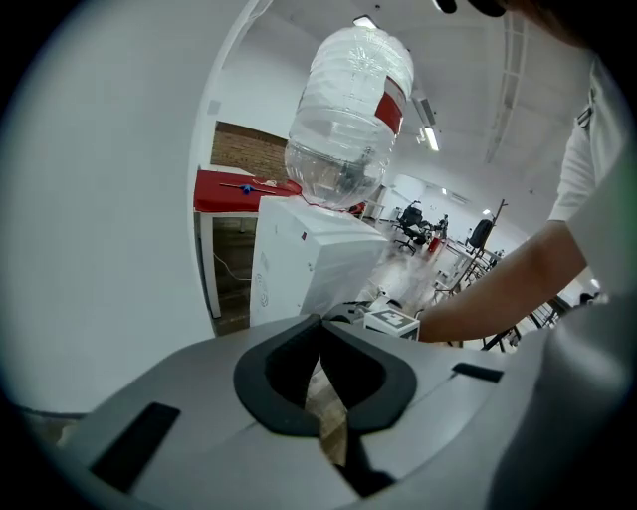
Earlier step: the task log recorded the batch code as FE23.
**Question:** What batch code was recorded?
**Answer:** Batch code FE23.

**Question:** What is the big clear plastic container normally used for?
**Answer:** It is normally used for holding drinking water.

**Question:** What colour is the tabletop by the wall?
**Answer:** The tabletop is red.

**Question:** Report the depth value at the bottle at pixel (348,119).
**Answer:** Maybe 20.7 centimeters.

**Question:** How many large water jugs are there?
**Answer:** There is one large water jug.

